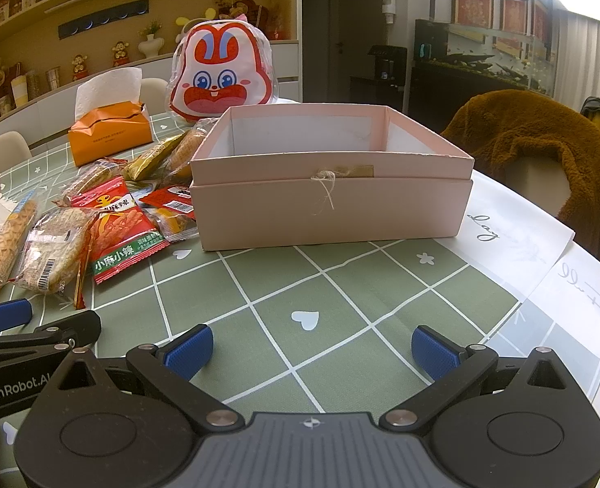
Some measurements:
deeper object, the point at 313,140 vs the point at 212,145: point at 313,140
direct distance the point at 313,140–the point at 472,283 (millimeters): 256
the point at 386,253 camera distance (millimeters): 210
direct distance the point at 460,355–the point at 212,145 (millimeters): 220
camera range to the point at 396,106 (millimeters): 2154
